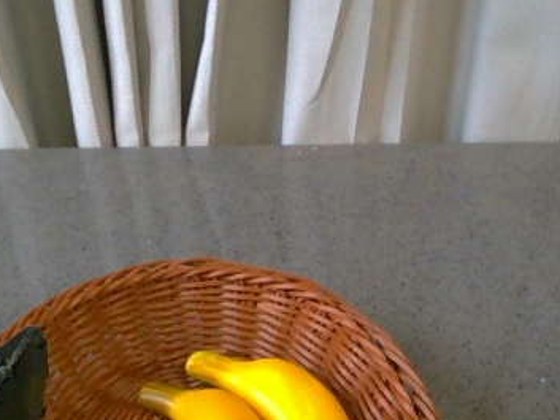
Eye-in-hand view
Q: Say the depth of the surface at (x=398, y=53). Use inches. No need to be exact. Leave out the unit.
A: 24
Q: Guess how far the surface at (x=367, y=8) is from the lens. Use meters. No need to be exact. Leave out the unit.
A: 0.56
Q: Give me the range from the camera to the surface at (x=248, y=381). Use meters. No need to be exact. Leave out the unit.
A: 0.33
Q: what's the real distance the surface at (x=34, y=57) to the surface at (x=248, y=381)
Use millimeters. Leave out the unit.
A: 447
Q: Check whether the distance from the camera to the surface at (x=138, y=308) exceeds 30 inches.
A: No
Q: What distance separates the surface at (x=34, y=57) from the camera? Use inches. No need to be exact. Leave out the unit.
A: 25
